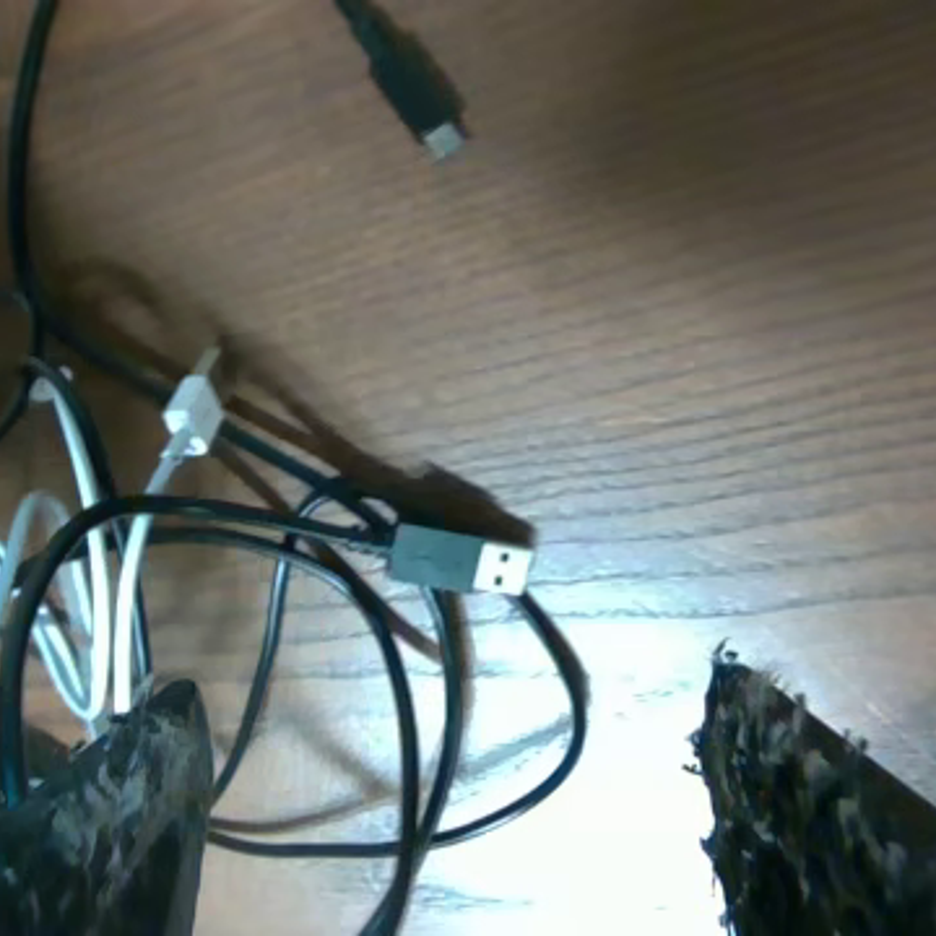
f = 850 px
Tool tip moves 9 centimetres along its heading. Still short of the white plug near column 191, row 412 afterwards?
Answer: yes
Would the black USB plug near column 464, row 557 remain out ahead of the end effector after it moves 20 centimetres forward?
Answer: no
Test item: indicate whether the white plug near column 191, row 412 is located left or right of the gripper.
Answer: left
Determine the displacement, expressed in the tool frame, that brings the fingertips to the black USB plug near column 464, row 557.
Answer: right by 0.6 centimetres, down by 3.4 centimetres, forward by 10.4 centimetres
